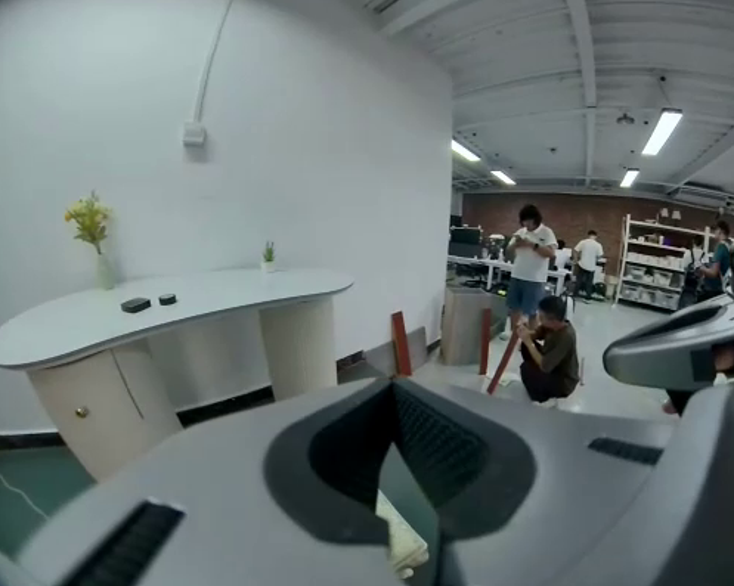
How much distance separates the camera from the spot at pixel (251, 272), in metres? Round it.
About 0.91 metres.

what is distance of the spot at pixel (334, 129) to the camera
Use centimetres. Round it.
About 105 centimetres.

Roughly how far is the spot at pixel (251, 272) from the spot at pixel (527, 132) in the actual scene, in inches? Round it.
About 147 inches.

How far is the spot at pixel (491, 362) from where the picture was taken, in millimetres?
About 1962 millimetres.

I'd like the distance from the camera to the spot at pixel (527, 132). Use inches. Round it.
About 87 inches.

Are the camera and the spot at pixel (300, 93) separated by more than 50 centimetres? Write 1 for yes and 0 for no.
1

